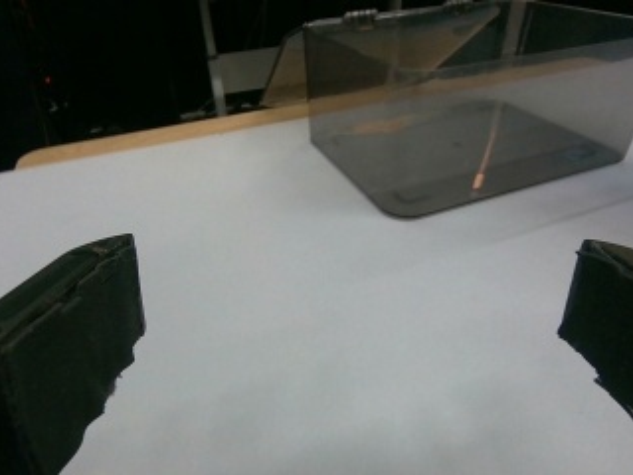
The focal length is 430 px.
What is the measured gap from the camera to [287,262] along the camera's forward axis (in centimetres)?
25.9

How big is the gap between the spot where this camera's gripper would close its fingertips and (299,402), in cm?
9.5

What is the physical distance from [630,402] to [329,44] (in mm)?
290

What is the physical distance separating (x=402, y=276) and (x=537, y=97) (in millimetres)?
144

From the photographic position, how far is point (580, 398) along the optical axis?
180mm

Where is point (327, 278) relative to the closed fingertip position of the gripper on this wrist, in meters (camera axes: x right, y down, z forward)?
(-0.002, 0.016, 0.132)

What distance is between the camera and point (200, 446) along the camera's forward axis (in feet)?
0.55

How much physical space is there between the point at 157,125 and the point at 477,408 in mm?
1735

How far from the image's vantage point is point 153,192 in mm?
332

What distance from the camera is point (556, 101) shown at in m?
0.28

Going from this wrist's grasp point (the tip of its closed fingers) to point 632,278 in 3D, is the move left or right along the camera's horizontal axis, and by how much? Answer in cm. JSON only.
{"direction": "right", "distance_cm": 3.9}

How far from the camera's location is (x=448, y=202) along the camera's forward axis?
292 mm

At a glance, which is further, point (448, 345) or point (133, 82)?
point (133, 82)

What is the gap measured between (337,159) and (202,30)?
145.0 centimetres

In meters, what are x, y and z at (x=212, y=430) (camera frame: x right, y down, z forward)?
(-0.042, 0.078, 0.173)

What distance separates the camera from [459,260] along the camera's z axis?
255 mm

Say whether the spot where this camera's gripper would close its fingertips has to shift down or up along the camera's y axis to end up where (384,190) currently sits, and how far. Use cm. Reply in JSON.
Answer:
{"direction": "up", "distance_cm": 3.9}

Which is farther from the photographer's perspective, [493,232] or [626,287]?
[493,232]

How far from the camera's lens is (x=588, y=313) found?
0.241ft

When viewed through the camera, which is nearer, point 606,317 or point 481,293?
point 606,317

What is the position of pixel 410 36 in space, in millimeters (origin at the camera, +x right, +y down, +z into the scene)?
(88, -188, 401)

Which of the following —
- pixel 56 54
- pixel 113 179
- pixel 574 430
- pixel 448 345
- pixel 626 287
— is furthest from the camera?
pixel 56 54

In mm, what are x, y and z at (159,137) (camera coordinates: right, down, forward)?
(-172, -109, 467)

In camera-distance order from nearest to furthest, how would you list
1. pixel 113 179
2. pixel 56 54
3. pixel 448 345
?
pixel 448 345, pixel 113 179, pixel 56 54

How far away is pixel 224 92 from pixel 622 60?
1.58m

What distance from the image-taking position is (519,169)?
0.30 m

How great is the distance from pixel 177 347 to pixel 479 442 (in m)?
0.14
